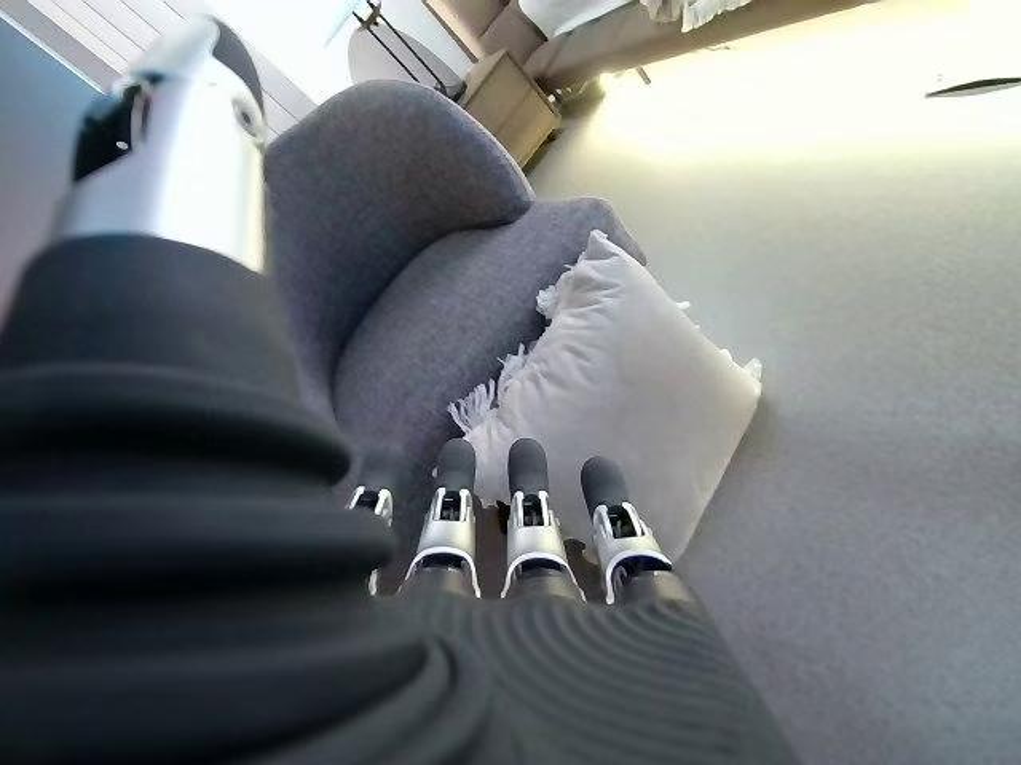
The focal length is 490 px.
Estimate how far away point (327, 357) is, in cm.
111.7
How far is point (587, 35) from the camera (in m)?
1.824
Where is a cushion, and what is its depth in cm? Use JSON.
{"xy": [622, 381], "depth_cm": 63.8}
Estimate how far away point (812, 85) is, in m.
1.173
